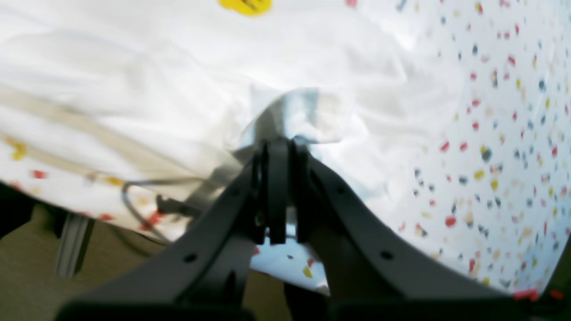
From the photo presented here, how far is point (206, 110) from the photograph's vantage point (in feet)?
0.500

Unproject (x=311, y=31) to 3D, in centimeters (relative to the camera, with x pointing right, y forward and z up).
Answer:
(2.0, 19.2, 10.2)

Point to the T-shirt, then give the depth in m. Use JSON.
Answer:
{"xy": [156, 66], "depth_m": 0.150}

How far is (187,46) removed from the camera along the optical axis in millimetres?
170

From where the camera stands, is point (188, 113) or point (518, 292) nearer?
point (188, 113)

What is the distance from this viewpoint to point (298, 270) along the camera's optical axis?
218mm

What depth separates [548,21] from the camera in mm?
257

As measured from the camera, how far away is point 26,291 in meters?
0.819

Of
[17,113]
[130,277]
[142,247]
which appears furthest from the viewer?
[142,247]

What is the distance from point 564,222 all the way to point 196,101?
0.436m

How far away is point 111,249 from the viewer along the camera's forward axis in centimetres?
88.2

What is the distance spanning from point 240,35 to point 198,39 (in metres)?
0.030

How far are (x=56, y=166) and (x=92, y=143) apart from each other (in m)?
0.031

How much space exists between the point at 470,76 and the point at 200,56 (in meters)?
0.254

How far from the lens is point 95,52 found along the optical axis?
149mm

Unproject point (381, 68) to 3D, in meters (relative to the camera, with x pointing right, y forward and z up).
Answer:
(0.073, 0.186, 0.071)

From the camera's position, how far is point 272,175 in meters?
0.094

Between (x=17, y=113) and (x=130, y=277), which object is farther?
(x=17, y=113)
